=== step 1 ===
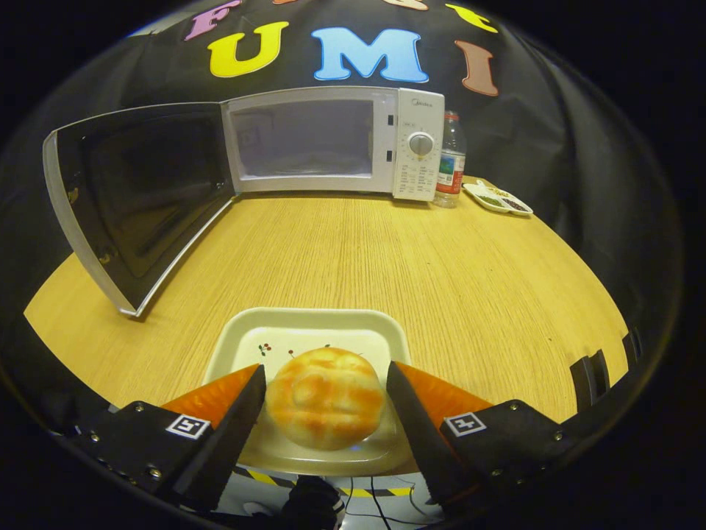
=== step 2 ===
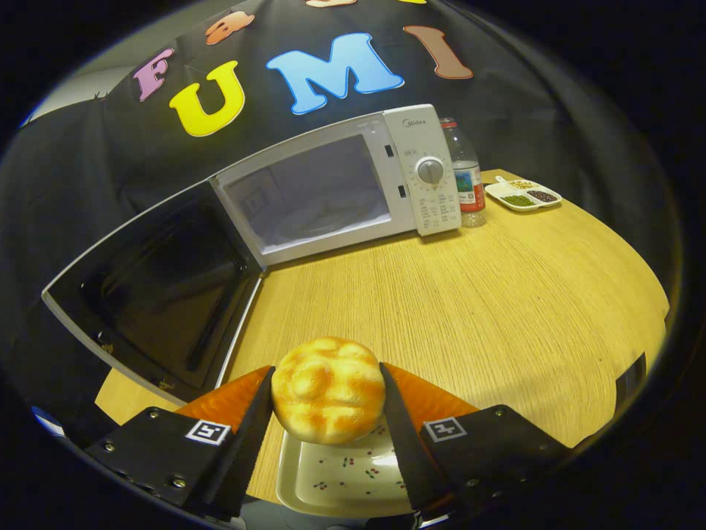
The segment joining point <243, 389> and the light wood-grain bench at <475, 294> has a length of 26.2 centimeters.
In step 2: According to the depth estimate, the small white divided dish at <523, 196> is 40.9 centimeters from the camera.
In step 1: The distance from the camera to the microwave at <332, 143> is 36.9 centimeters.
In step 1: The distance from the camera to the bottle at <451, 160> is 37.0 centimeters.
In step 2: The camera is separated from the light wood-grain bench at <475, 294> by 26.0 centimeters.
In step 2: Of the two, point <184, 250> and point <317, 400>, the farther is point <184, 250>.
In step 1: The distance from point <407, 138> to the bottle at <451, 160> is 10.0 centimeters.
